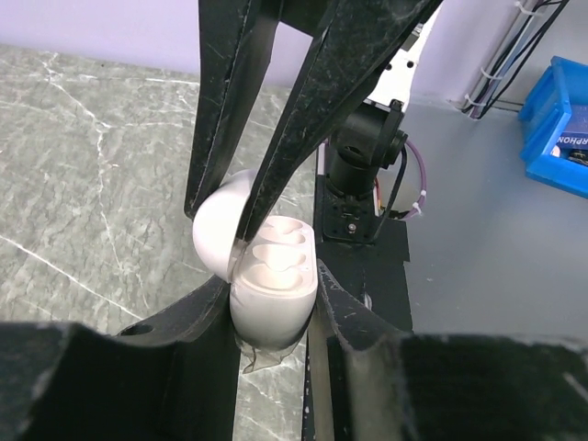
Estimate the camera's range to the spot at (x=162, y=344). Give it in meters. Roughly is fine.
Roughly 0.06 m.
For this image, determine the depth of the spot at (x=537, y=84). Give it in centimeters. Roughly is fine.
Roughly 65 cm.
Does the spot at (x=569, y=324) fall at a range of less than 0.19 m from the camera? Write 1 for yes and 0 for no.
0
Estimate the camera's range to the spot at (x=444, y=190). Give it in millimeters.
Roughly 541 mm.
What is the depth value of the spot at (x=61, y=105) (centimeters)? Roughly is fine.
Roughly 56 cm.
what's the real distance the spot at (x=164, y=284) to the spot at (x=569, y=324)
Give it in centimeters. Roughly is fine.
Roughly 47 cm.
